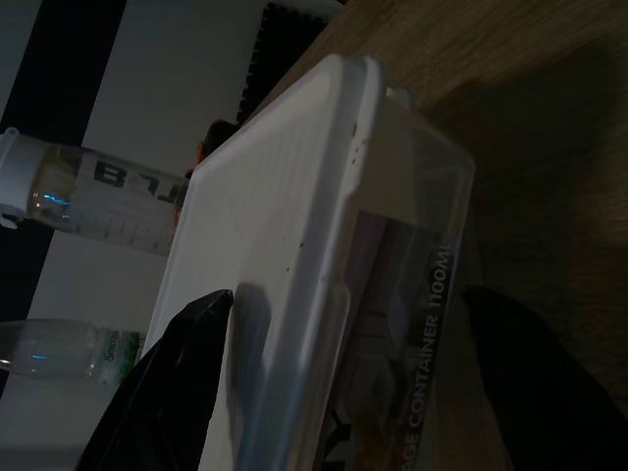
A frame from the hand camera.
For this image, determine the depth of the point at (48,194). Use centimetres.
33.0 centimetres

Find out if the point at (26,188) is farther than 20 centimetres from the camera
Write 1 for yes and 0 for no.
1

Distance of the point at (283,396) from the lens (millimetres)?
82 millimetres

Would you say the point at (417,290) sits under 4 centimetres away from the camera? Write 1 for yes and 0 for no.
0

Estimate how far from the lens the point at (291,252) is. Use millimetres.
90 millimetres

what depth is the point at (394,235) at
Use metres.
0.093 metres

